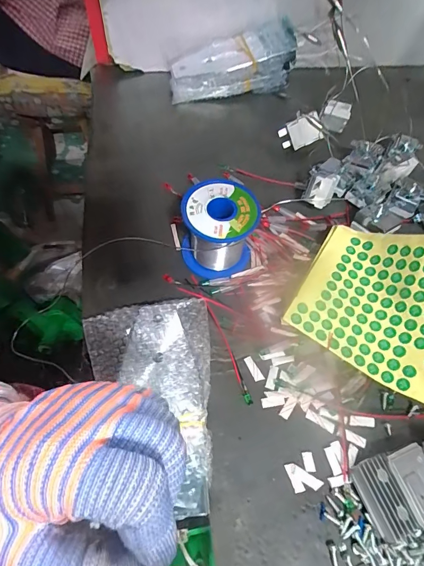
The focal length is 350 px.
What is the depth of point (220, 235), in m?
0.289
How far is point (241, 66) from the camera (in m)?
0.432
